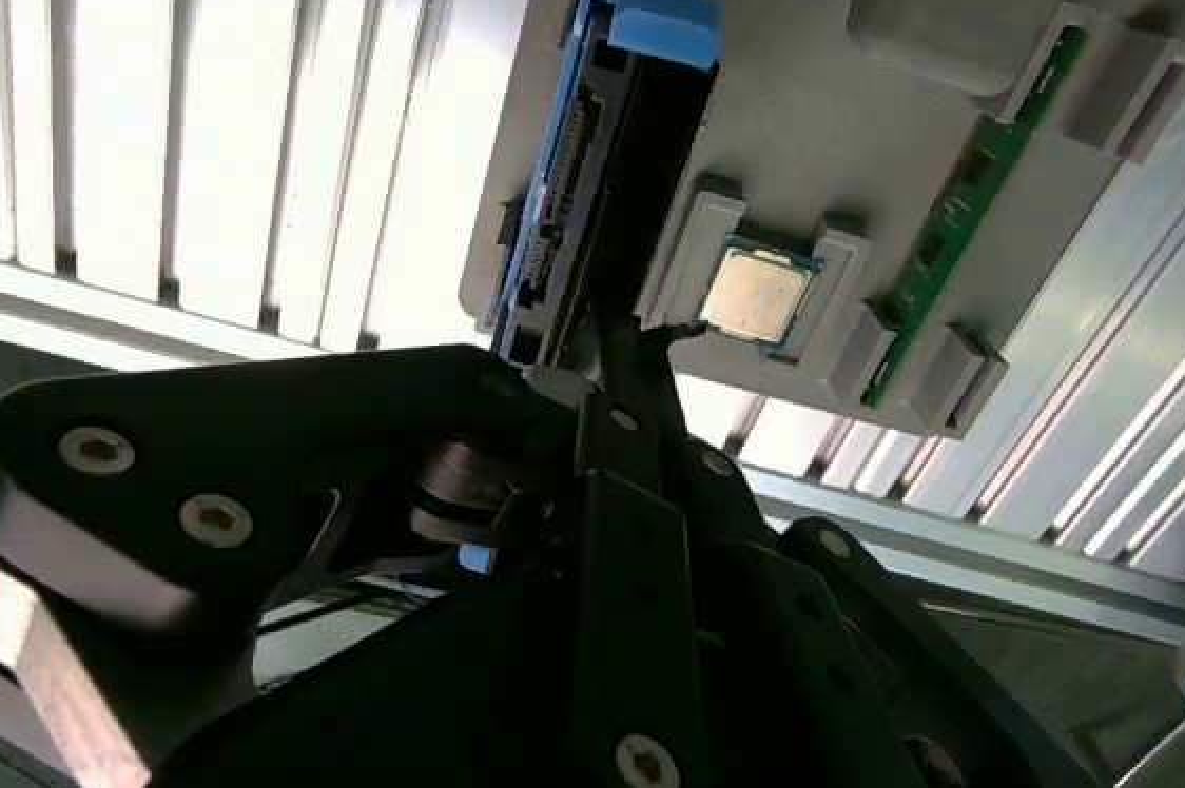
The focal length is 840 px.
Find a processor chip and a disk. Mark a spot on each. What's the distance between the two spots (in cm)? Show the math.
Processor chip: at (747, 293), depth ≈ 29.8 cm
Disk: at (610, 159), depth ≈ 14.2 cm
Gap across the image ≈ 5.9 cm
Depth gap = 29.8 − 14.2 = 15.6 cm
Straight-line distance = √(gap across the image² + depth gap²) = √(5.9² + 15.6²) = 16.7 cm
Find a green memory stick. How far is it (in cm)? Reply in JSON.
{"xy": [979, 159], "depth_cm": 27.0}
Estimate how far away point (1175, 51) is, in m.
0.242
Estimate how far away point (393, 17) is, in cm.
27.0
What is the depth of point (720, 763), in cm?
7.7
